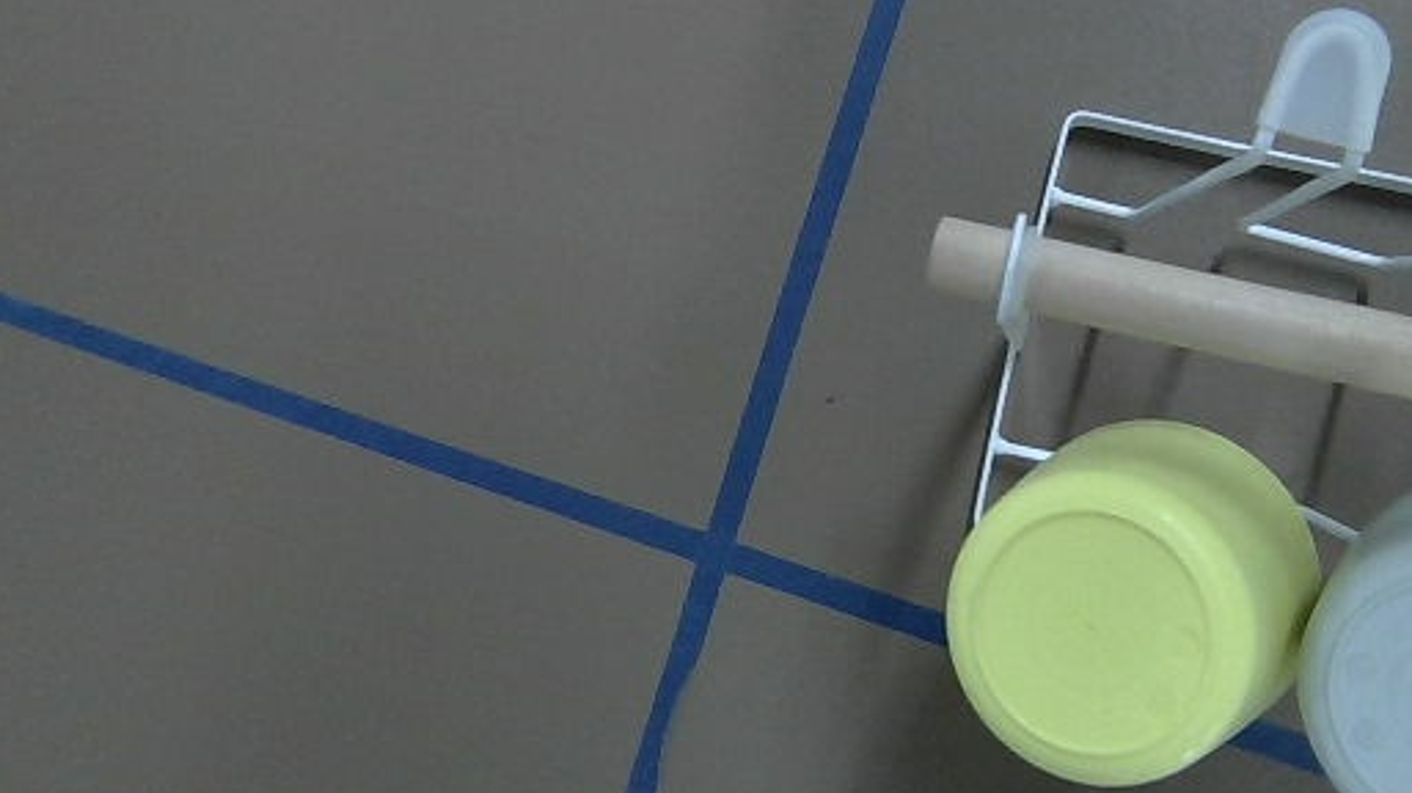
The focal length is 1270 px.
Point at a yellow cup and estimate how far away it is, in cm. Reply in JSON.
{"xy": [1132, 596], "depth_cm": 23.1}
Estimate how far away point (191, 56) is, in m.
0.45
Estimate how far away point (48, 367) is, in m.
0.45
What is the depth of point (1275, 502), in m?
0.27
